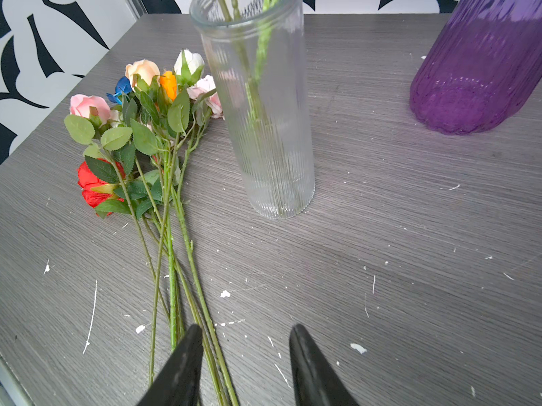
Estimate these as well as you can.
### Could you tell me how far apart point column 261, row 95 and point column 197, row 252 really are, in inches?
7.7 in

### Could you tell me how far apart point column 61, row 324 and point column 26, row 270 really are, in inches?
4.8 in

### Could you tell me how far apart point column 30, row 195 and point column 152, row 203 really are, in inches?
12.1 in

### How far back from the lens is point column 30, row 195, in inches?
14.9 in

### Next: point column 26, row 270 or point column 261, row 95, which is closer to the camera?
point column 261, row 95

### Distance of point column 61, row 324 from the lens, in inches?
10.3 in

### which of point column 152, row 203 and point column 213, row 369 does the camera see from farther away
point column 152, row 203

